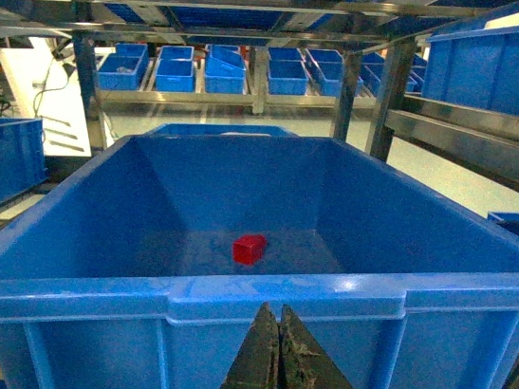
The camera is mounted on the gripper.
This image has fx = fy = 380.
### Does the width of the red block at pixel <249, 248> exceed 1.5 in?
Yep.

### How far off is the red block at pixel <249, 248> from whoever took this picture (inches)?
22.0 in.

